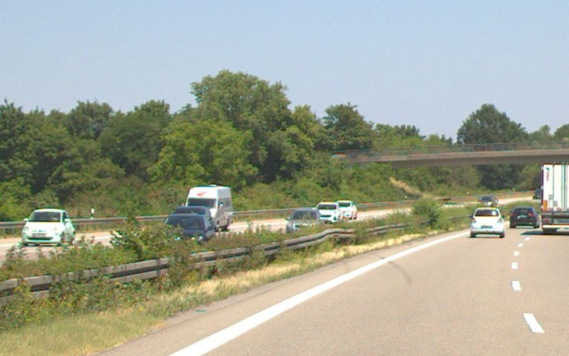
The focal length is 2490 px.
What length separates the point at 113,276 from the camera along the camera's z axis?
36.4 m

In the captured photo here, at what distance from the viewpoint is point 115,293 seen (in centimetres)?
3577

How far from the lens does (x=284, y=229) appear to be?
66.5m

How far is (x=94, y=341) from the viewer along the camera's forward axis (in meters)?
27.4
